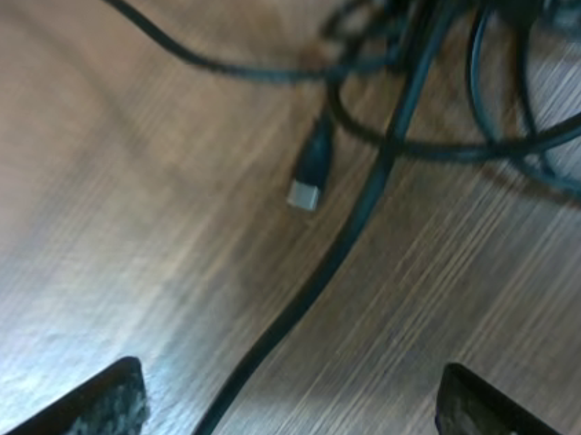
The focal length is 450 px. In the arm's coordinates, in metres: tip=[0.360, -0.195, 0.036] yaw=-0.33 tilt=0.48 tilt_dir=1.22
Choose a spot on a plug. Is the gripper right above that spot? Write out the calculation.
Plug: pixel (313, 167)
Going straight down, the gripper lands at: (292, 334)
Offset right in the image ≈ 0.006 m
Offset up in the image ≈ 0.054 m
Image right, in the arm's axes = (cos(yaw), sin(yaw)) = (cos(-0.33), sin(-0.33)) = (0.946, -0.324)
Image up, in the arm's axes = (-sin(yaw), cos(yaw)) = (0.324, 0.946)
Move = offset right × image right + offset up × image up = 0.006 × (0.946, -0.324) + 0.054 × (0.324, 0.946) = (0.023, 0.049) m
Goal = tip + move = (0.360, -0.195) + (0.023, 0.049) = (0.383, -0.146) m
Length of the move = √(0.023² + 0.049²) = 0.054 m
Lined up (within 0.02 m)? 0.054 ≥ 0.02, so no
